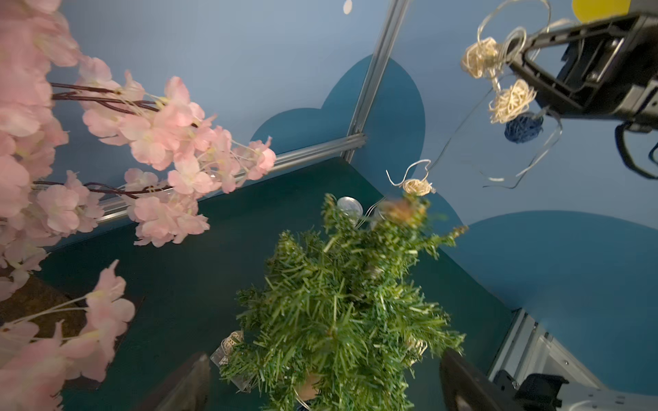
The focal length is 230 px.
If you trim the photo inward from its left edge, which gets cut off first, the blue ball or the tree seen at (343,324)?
the tree
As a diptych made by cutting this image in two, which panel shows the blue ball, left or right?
right
